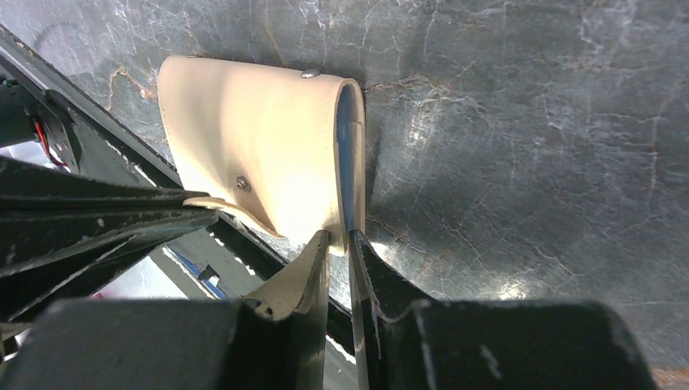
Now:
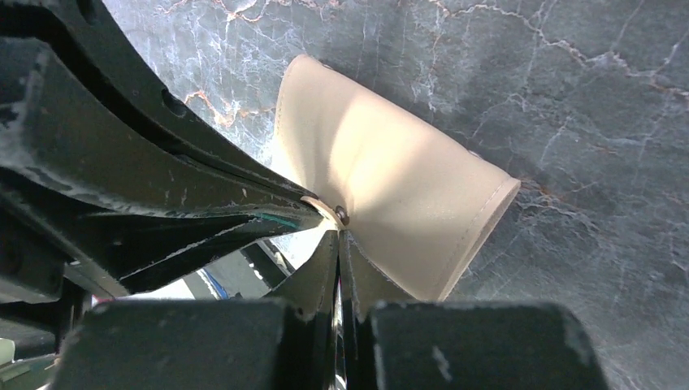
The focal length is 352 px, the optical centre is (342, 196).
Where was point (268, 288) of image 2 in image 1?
[232, 256]
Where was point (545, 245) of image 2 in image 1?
[446, 139]
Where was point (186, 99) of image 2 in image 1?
[111, 80]
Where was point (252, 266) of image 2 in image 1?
[212, 235]
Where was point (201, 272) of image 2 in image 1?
[169, 254]
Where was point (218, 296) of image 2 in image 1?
[190, 274]
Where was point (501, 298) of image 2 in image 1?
[421, 203]
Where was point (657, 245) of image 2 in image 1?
[535, 111]
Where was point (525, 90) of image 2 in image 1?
out of view
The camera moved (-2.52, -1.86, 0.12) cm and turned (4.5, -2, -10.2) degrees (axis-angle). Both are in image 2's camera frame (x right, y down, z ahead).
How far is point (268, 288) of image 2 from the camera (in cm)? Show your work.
Same point in image 1: (232, 256)
Lens distortion: small
Corrected for the turn = (232, 256) rotated by (-4.5, 2, 10.2) degrees = (232, 264)
Shift in x = 232 - 268 = -36 px
Pixels from centre = 232 - 342 = -110 px
Depth = (focal length * move right - pixels from centre * move ahead) / shift = (352 * (-2.52) - (-110) * 0.12) / (-36) = (-887.04 - (-13.2)) / (-36) = -873.84 / (-36) = 24.3 cm
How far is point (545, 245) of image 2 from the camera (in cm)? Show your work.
Same point in image 1: (446, 139)
Lens distortion: small
Corrected for the turn = (446, 139) rotated by (-4.5, 2, 10.2) degrees = (465, 187)
Shift in x = 465 - 545 = -80 px
Pixels from centre = 465 - 342 = 123 px
Depth = (focal length * move right - pixels from centre * move ahead) / shift = (352 * (-2.52) - 123 * 0.12) / (-80) = (-887.04 - 14.76) / (-80) = -901.8 / (-80) = 11.3 cm
